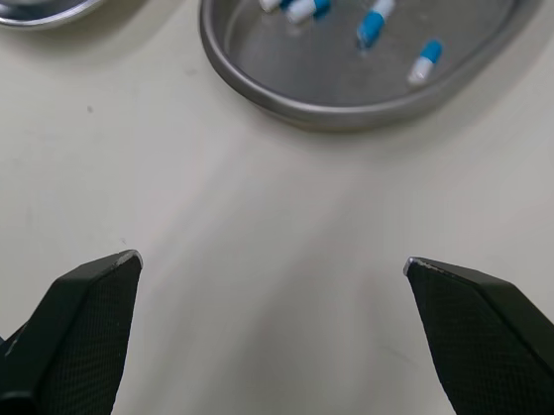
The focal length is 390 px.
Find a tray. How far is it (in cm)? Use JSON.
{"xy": [306, 73], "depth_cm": 16.5}
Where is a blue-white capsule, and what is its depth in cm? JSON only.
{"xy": [422, 68], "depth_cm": 15.4}
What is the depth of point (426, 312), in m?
0.093
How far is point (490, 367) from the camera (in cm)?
6.9
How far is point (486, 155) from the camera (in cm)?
14.7
